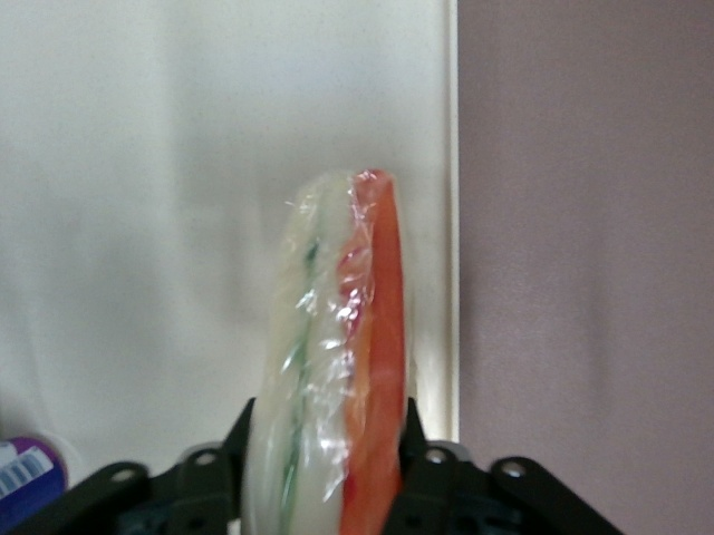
how far is the cream-beige tray near [145, 222] off the gripper centerline, left or right? No need to be exact. -> 10 centimetres left
Could you estimate how far the wrapped sandwich near [335, 346] is from the camera? No need to be exact. -> 12 centimetres
Give the depth of the cream-beige tray near [145, 222] relative to the camera. No need to be exact. -> 22 centimetres
